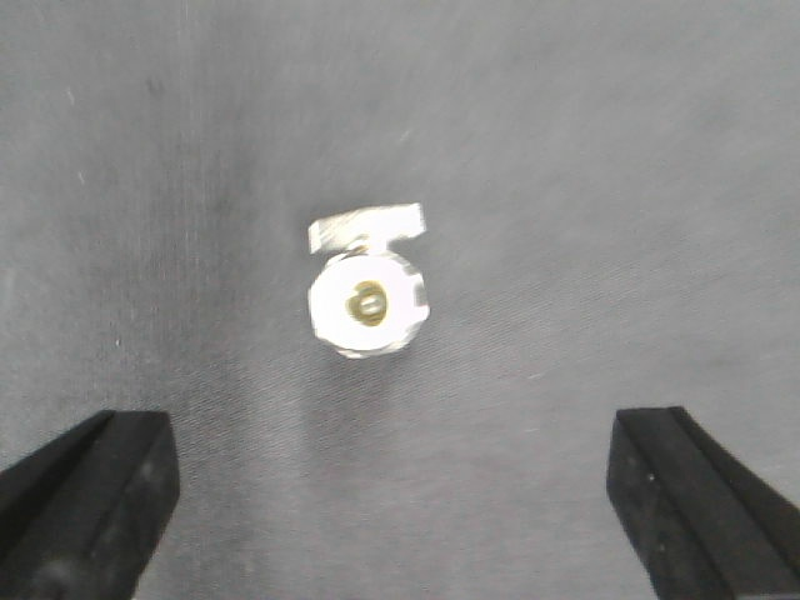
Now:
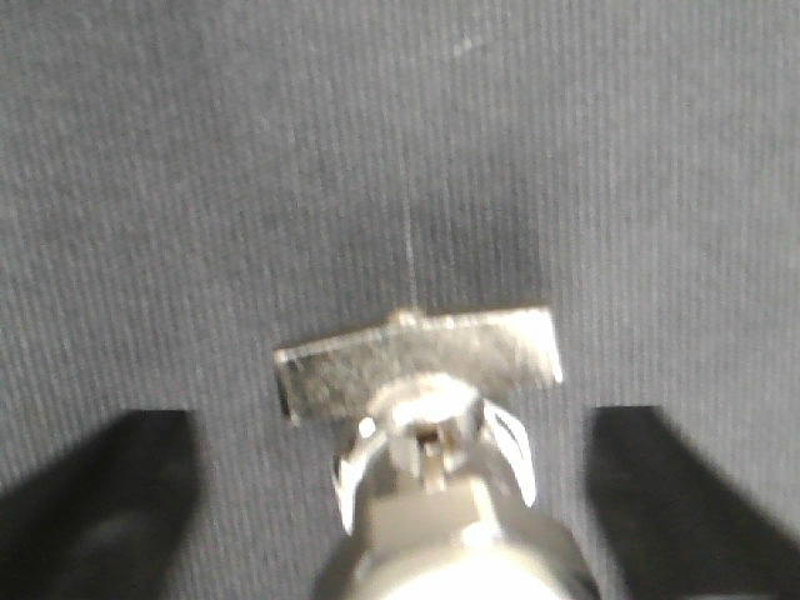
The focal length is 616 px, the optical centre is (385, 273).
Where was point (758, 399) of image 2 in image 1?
[555, 274]
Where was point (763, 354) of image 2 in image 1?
[556, 252]
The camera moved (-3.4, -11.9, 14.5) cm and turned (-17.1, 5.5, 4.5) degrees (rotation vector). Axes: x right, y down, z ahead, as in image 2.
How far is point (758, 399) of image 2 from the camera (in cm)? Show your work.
In image 1: (555, 274)
Lens distortion: small
Without the rotation = (555, 274) rotated by (17.1, -5.5, -4.5) degrees = (491, 75)
Shift in y = 75 − 399 = -324 px
Pixels from centre = 75 − 273 = -198 px
Depth = (focal length × move down − pixels from centre × move ahead) ÷ shift = (616 × (-11.9) − (-198) × 14.5) ÷ (-324) = (-7330.4 − (-2871)) ÷ (-324) = -4459.4 ÷ (-324) = 13.8 cm
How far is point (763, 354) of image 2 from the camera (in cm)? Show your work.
In image 1: (556, 252)
Lens distortion: small
Without the rotation = (556, 252) rotated by (17.1, -5.5, -4.5) degrees = (492, 51)
Shift in y = 51 − 354 = -303 px
Pixels from centre = 51 − 273 = -222 px
Depth = (focal length × move down − pixels from centre × move ahead) ÷ shift = (616 × (-11.9) − (-222) × 14.5) ÷ (-303) = (-7330.4 − (-3219)) ÷ (-303) = -4111.4 ÷ (-303) = 13.6 cm
